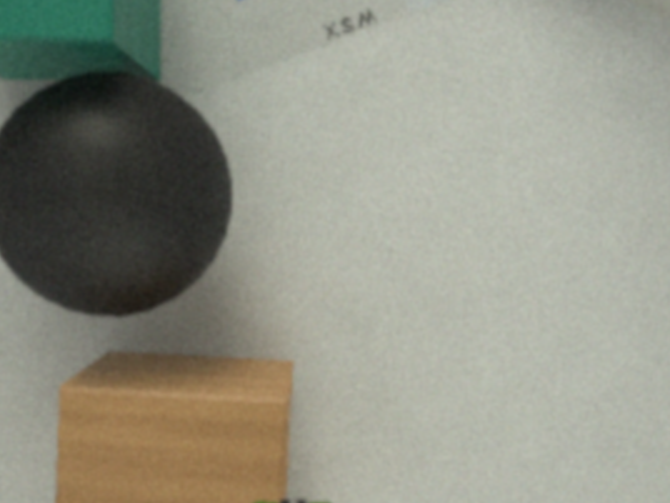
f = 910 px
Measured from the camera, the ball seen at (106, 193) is 21.3 cm away.
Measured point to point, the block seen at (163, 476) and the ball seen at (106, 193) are 7.2 cm apart.
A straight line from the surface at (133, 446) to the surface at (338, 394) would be 7.8 cm long.
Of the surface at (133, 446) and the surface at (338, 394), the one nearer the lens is the surface at (133, 446).
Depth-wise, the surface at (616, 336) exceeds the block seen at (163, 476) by 6.0 cm.
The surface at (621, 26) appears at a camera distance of 28.1 cm.
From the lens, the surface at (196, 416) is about 22.5 cm away.
